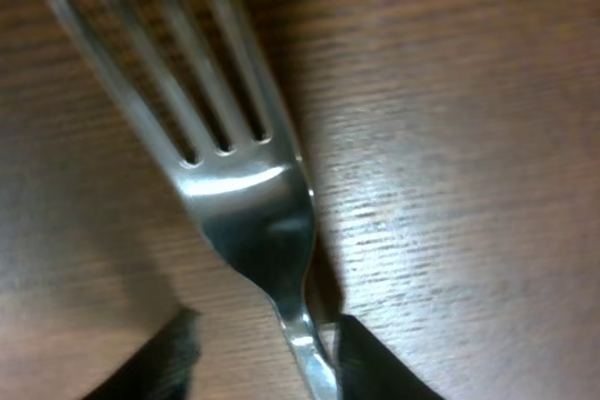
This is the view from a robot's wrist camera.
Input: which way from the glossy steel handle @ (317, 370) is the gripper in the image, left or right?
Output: left
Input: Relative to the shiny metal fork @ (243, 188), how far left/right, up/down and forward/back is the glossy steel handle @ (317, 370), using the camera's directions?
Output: right 1.9 cm, down 5.1 cm, forward 3.0 cm
